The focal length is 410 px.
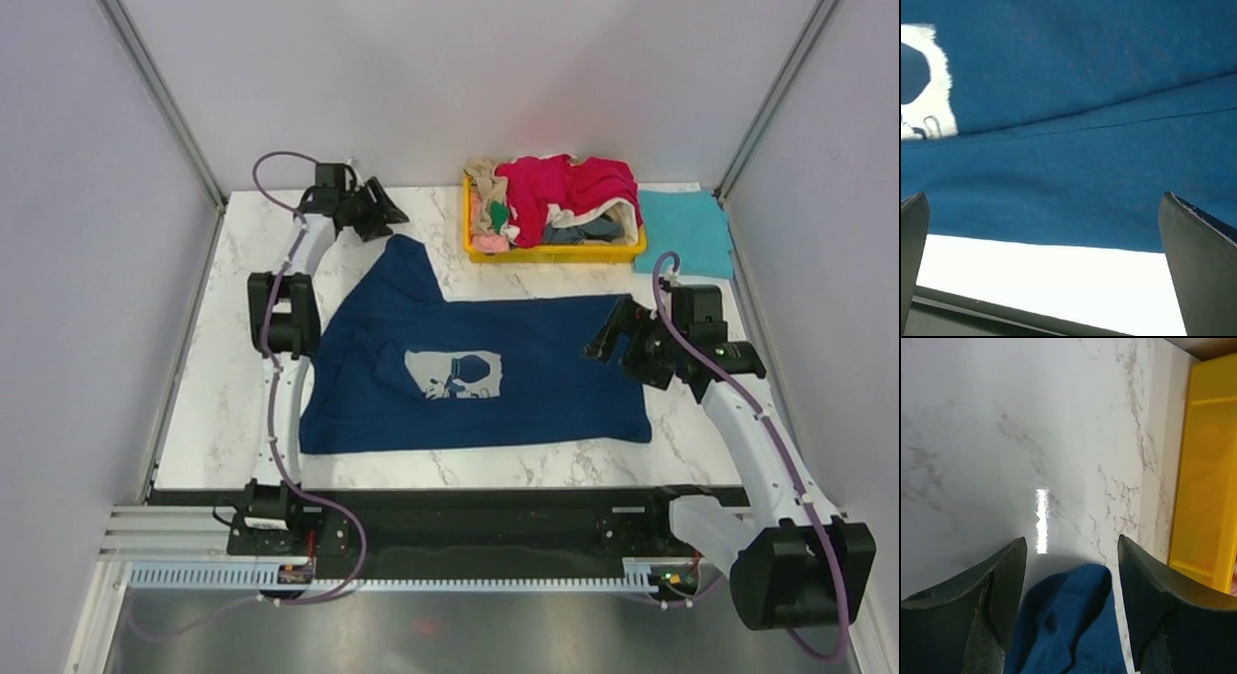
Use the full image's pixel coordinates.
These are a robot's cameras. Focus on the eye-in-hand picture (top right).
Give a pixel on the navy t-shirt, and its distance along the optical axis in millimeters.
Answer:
[1134, 20], 240 millimeters

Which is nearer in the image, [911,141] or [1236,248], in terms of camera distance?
[1236,248]

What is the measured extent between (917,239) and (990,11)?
0.648 ft

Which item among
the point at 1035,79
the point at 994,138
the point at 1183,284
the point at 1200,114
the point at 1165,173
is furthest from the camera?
the point at 994,138

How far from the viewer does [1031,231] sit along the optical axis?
334 mm

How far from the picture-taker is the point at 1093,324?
340 mm

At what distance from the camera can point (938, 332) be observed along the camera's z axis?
17.68 inches

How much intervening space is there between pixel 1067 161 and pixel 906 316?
18.5 cm

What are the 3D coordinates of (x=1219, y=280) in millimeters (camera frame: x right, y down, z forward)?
(36, 27, 102)

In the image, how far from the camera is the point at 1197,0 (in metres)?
0.22

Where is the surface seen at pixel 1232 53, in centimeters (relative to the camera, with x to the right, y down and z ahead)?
(8.8, -6.2, 22.2)

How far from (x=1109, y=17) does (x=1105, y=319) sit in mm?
227

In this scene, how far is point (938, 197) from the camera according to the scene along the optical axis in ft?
1.22

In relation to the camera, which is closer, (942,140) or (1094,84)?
(1094,84)

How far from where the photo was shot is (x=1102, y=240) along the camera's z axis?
0.998ft

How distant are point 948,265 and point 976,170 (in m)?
0.12

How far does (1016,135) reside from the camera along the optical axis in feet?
1.02

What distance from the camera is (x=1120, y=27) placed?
0.805 ft
